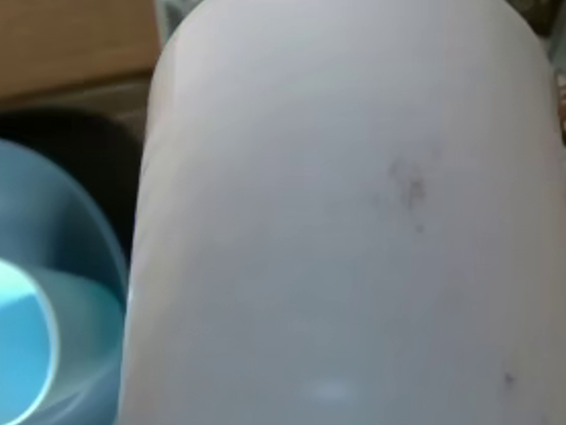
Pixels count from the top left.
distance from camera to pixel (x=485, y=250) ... 2.9 inches
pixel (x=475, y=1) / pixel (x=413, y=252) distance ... 1.5 inches
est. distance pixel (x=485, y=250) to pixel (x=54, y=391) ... 10.4 inches
